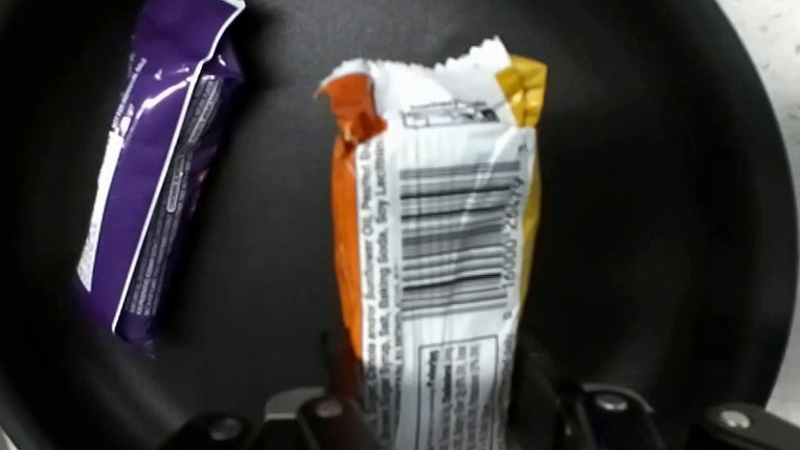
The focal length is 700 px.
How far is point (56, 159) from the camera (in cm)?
27.5
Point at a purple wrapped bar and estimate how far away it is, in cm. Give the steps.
Pixel: (162, 162)
Edges: (107, 141), (207, 174)
Span in the image = √((207 - 107)² + (174 - 141)²) = 105 px
Actual span ≈ 3.8 cm
Distance = focal length × actual span / span in the image = 700 × 3.8 / 105 = 25.3 cm
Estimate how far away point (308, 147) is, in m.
0.268
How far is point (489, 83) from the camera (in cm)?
14.1
